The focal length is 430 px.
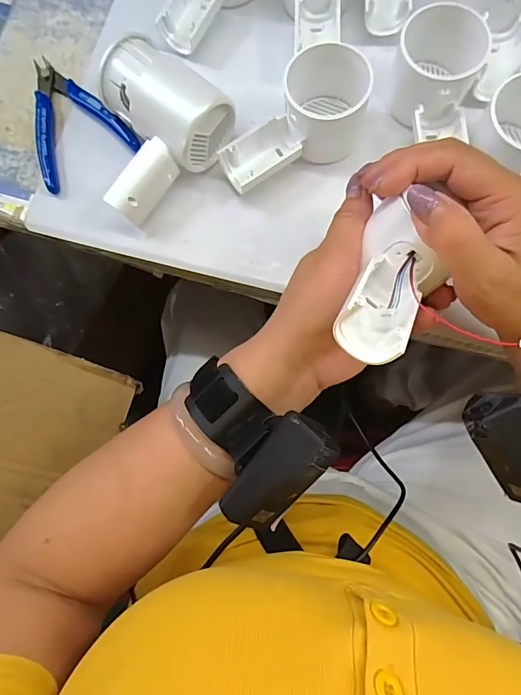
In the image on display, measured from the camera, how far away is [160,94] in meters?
0.296

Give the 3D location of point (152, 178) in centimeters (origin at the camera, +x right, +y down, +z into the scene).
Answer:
(-7.6, -12.0, 30.5)

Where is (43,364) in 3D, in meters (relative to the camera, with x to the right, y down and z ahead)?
(-0.174, 0.013, 0.348)

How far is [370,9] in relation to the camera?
1.076ft

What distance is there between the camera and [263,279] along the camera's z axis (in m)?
0.328

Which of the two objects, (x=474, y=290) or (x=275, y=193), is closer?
(x=474, y=290)

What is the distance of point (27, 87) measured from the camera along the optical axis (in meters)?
0.361

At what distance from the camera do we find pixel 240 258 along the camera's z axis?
32.9cm

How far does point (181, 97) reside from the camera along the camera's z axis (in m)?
0.295

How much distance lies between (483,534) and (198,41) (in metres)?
0.492

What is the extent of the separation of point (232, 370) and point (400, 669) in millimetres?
159

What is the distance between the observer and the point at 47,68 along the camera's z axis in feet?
1.196

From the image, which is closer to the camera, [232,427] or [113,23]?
[232,427]

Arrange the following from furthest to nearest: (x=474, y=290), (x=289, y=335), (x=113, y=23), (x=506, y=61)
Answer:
(x=113, y=23)
(x=506, y=61)
(x=289, y=335)
(x=474, y=290)

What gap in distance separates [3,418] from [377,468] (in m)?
0.375

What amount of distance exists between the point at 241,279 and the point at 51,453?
0.210 meters

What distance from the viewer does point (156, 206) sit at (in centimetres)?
32.5

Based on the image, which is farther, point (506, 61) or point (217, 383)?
point (506, 61)

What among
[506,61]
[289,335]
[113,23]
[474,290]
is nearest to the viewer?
[474,290]

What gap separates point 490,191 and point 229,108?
0.644 feet

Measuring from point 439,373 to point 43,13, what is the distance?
0.688 m

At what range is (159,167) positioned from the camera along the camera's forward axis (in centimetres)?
30.4

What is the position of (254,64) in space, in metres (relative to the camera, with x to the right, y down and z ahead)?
(-0.005, -0.230, 0.350)
